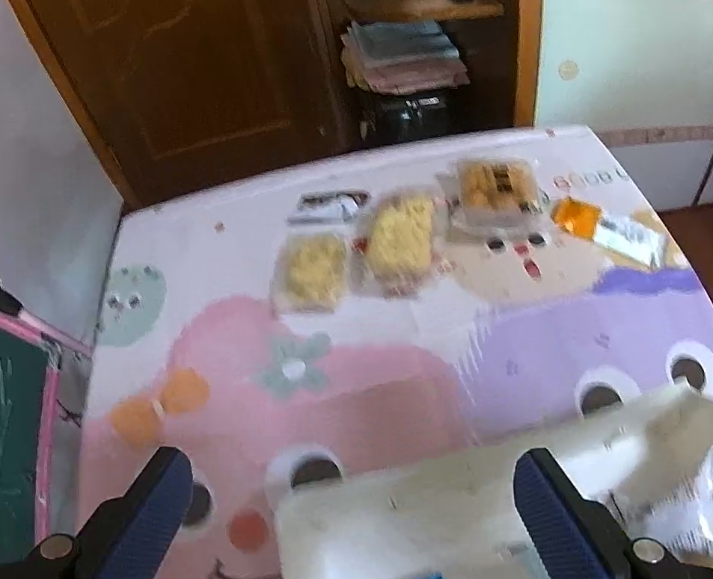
[request] How far back from the lens is point column 58, row 321?
[reply] The camera's distance to point column 58, row 321 comes out to 1.080 meters.
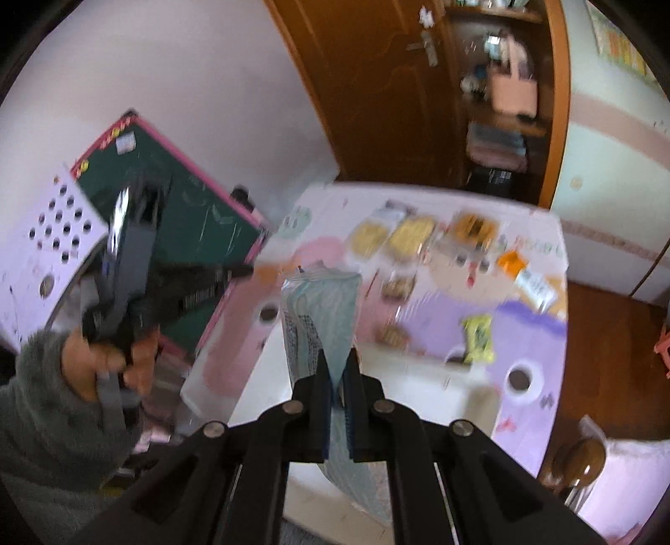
[request] How far back from the lens is point column 296, row 246?
[reply] The camera's distance to point column 296, row 246 comes out to 0.571 meters.
